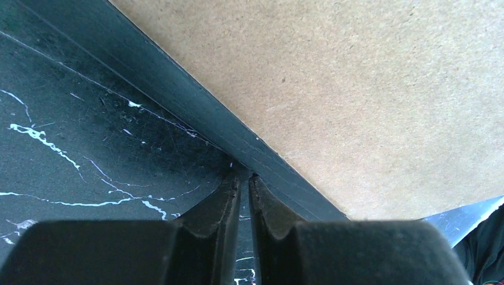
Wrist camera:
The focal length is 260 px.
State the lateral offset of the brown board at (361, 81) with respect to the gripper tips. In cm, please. right by 6.2
